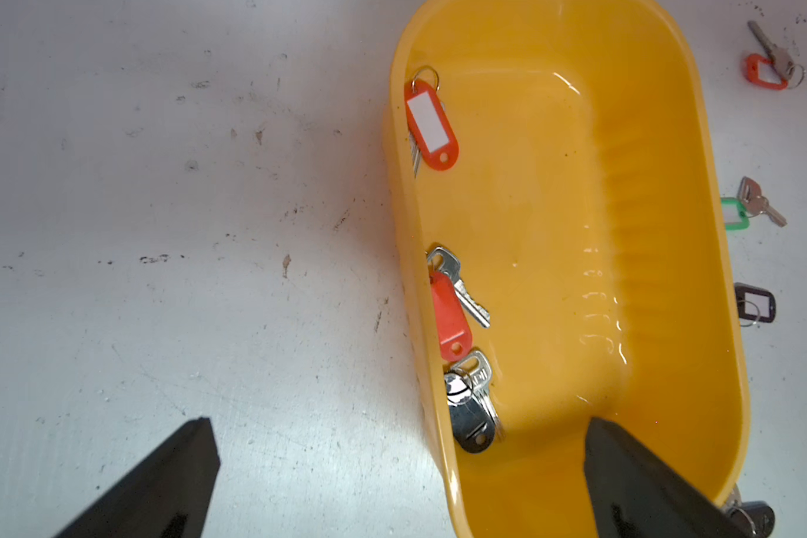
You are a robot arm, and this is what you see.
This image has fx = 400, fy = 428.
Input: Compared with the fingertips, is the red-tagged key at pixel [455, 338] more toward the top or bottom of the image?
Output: Top.
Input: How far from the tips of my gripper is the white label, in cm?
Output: 16.6 cm.
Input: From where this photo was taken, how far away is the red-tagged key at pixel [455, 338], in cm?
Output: 21.3 cm.
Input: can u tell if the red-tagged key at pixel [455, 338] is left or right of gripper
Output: Right.
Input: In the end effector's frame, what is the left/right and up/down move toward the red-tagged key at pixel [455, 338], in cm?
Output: 3.2 cm right, 6.1 cm down.
